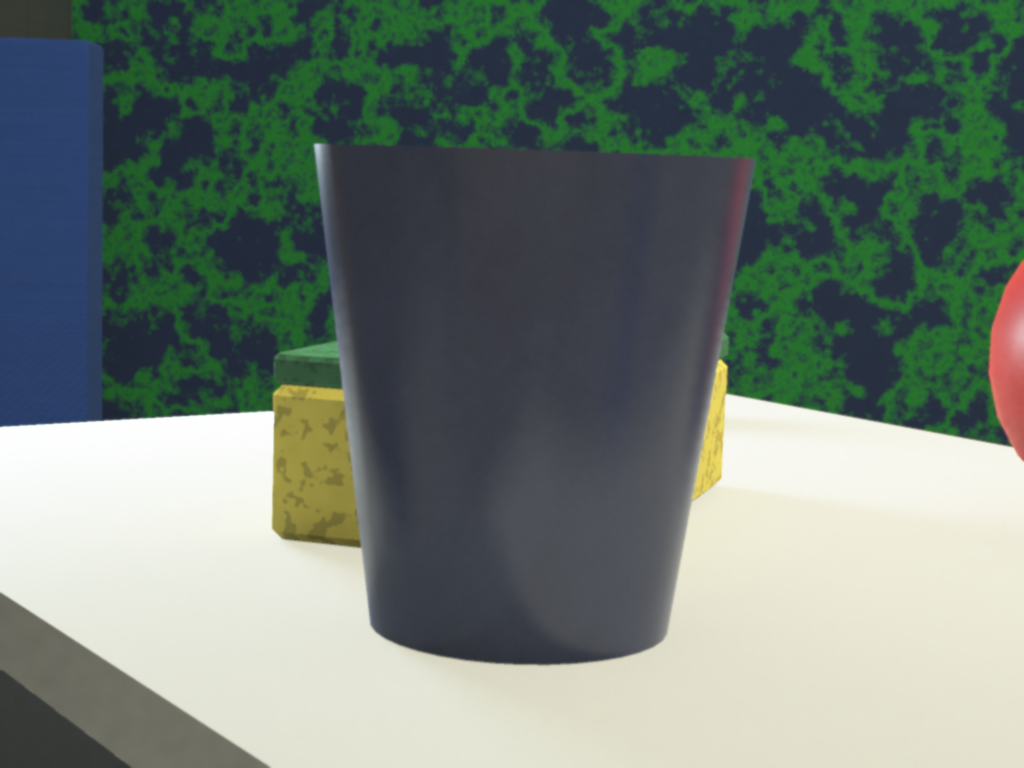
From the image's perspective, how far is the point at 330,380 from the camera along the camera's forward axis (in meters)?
0.334

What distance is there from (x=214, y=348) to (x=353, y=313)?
163.86 inches

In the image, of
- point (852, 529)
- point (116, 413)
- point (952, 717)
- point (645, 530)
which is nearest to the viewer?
point (952, 717)

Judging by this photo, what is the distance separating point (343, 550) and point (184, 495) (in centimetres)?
6.4

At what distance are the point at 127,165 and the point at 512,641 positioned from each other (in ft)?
13.969

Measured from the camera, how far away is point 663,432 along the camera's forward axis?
262 millimetres

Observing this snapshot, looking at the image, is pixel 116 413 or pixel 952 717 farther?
pixel 116 413

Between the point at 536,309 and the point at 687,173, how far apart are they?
0.029 metres

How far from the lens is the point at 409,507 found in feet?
0.860

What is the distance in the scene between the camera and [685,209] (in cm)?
25.2

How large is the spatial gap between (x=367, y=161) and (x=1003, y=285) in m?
3.776

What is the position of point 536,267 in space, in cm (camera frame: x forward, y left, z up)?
(24.7, -0.3, 1.6)

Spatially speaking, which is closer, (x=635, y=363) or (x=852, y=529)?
(x=635, y=363)

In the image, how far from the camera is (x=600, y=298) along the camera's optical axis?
0.249 meters

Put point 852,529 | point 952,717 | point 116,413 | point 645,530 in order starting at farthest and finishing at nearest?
point 116,413 → point 852,529 → point 645,530 → point 952,717

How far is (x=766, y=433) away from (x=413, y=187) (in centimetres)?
27.5

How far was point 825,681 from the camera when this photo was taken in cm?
25.9

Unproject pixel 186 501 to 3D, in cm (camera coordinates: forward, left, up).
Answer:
(37.8, 7.0, -2.5)

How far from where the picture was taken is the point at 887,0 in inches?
151.77

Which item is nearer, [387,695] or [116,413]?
[387,695]

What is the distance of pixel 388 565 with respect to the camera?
269 millimetres

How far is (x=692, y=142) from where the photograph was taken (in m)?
4.000

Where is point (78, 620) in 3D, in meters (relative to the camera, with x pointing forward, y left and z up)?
(0.279, 0.069, -0.038)
